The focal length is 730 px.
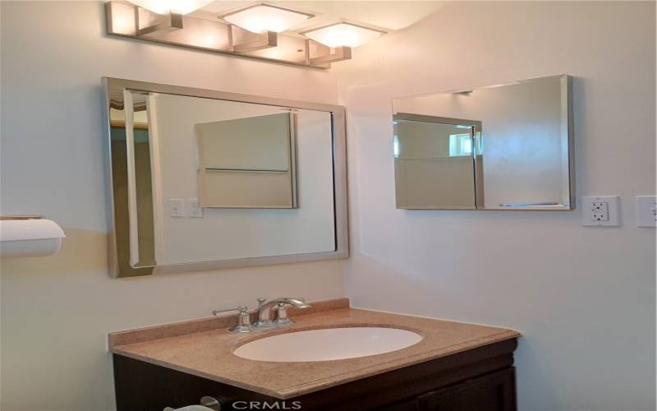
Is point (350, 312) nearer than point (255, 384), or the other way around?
point (255, 384)

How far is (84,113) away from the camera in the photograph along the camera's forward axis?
1.98 meters

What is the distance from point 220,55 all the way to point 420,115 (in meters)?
0.65

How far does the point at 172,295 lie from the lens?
7.04 ft

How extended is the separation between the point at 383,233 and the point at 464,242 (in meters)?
0.33

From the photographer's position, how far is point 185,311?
2.17 metres

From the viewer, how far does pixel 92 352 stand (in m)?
1.98

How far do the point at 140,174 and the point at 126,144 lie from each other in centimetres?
9

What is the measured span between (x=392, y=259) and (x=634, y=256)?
2.67ft

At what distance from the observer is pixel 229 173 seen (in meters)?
2.26

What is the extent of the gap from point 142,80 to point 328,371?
1005mm

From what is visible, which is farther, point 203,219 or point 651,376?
point 203,219

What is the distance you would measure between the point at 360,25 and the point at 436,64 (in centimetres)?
27

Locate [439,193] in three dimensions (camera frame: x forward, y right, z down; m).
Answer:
(2.23, 0.34, -0.04)

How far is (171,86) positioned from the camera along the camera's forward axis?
2139 millimetres

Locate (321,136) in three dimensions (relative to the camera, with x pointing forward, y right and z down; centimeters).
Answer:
(251, -2, -24)

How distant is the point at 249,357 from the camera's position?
206cm

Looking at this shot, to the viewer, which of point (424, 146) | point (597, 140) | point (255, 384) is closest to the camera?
point (255, 384)

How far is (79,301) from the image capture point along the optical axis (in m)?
1.95

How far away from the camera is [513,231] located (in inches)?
82.0

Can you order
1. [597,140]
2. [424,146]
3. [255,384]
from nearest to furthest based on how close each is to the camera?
[255,384] < [597,140] < [424,146]

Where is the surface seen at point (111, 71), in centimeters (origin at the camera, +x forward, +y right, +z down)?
(203, -61, -37)

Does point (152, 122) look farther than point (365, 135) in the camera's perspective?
No
